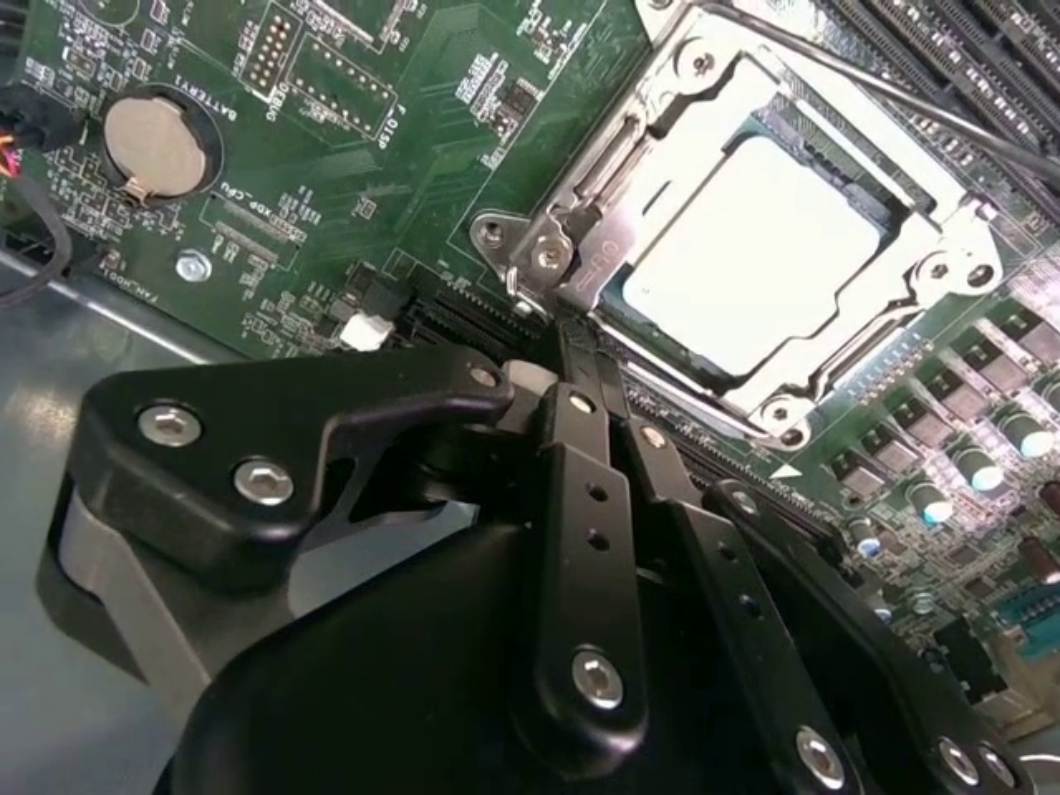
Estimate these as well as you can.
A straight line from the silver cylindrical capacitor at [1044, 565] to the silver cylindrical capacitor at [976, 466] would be 5 cm long.
